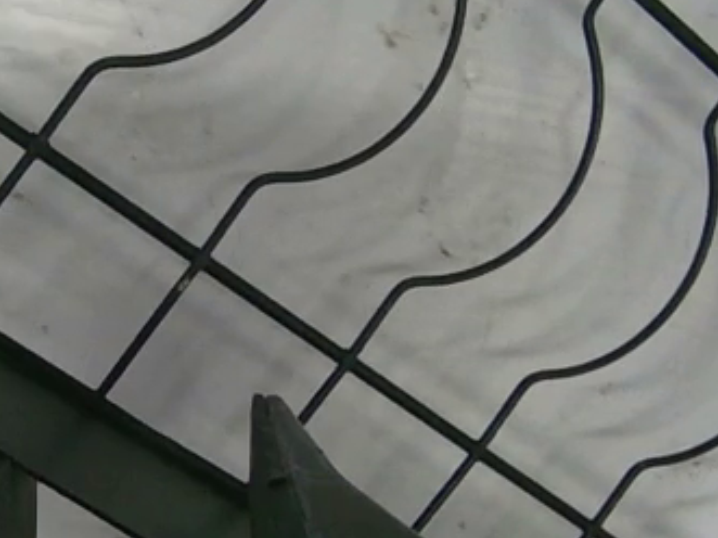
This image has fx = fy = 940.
Please report the distance between the lens and the spot at (x=135, y=131). [cm] Just the number. -> 18.4
What distance is the spot at (x=165, y=398) from the camera at (cm)? Just the number. -> 19.6
Length of the straight line joining the spot at (x=165, y=398) and the spot at (x=135, y=131) (cm)? Just the number. -> 5.6
The spot at (x=534, y=3) and the spot at (x=215, y=111): distance (cm)? Just the number. -> 7.3
how far away is the spot at (x=324, y=354) from the camera in this shot
[cm] Just the number. -> 20.7
Tell me the distance between the camera and the spot at (x=534, y=3). [cm] Just the number. -> 21.1
How far is the spot at (x=337, y=315) from me, looking through this camera (cm)? Just the number. -> 20.7
